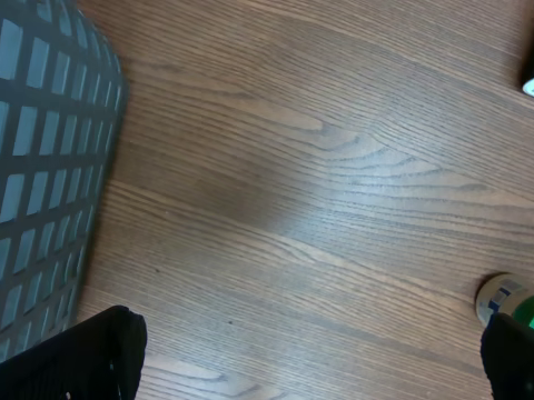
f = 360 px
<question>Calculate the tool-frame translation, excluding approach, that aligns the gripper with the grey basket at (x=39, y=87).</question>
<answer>Left 14.1 centimetres / up 4.3 centimetres</answer>
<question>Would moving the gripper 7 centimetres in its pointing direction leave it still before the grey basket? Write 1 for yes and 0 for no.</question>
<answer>1</answer>
